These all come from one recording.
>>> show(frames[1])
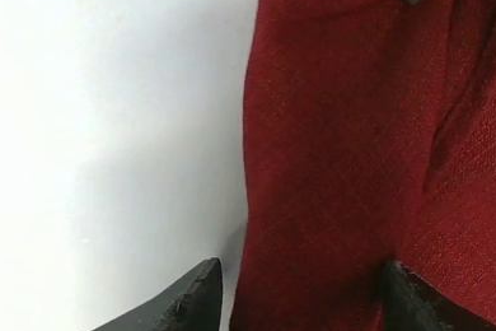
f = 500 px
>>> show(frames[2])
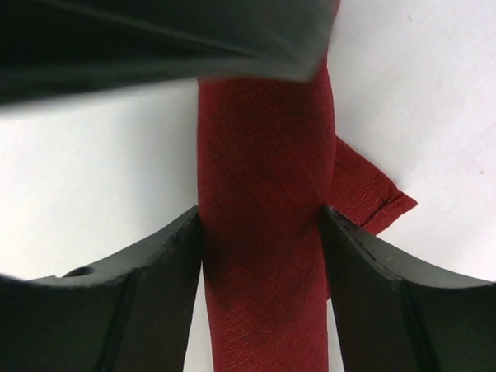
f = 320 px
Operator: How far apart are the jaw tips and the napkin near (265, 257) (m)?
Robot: 0.024 m
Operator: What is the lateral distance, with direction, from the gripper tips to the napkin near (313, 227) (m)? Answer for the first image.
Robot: Right by 0.005 m
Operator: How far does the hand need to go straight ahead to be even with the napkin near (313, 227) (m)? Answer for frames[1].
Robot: 0.007 m
